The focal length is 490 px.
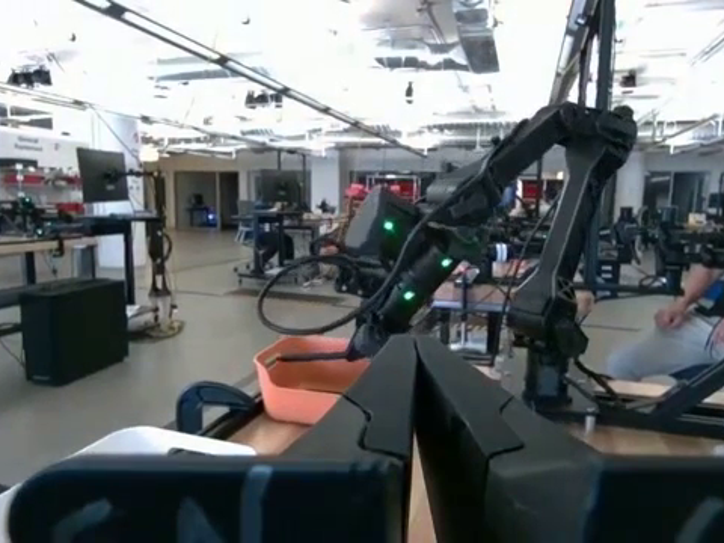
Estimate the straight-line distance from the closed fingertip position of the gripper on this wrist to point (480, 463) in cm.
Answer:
4.8

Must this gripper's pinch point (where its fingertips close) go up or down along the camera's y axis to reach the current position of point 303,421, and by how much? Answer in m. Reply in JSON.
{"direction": "down", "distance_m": 0.166}

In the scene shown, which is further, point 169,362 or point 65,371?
point 169,362

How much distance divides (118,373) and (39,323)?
0.534 meters

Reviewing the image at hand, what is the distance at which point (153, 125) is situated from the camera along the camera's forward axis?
4996 millimetres

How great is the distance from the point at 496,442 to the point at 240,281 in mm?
5505

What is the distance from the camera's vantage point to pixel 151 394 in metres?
2.801

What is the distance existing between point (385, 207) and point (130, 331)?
12.629ft

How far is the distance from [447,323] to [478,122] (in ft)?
9.570

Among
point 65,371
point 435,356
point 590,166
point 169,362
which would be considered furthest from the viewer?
point 169,362

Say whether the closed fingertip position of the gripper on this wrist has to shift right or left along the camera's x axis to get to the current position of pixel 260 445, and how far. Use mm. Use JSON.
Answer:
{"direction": "left", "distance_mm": 131}

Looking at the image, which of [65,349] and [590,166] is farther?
[65,349]

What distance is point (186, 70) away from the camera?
4757mm

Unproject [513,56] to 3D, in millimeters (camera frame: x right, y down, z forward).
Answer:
(1368, -1938, 4363)

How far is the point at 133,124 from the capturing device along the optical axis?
492.3 cm

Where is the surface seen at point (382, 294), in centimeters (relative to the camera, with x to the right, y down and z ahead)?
(2.5, 2.8, 58.2)

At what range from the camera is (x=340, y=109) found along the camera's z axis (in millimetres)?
4840

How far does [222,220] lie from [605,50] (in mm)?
4424

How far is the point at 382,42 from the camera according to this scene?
440.4 centimetres

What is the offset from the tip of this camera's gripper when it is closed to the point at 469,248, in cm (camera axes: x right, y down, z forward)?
(11.1, -4.7, 45.2)

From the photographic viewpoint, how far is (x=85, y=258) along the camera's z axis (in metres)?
3.751

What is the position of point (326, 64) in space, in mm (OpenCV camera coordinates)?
(-344, -2027, 4794)

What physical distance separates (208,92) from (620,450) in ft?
16.785

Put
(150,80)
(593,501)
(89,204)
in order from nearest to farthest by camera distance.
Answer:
(593,501)
(89,204)
(150,80)

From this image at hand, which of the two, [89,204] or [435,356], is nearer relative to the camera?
[435,356]

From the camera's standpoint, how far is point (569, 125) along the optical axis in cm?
56.2

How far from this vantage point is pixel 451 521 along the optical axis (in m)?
0.074
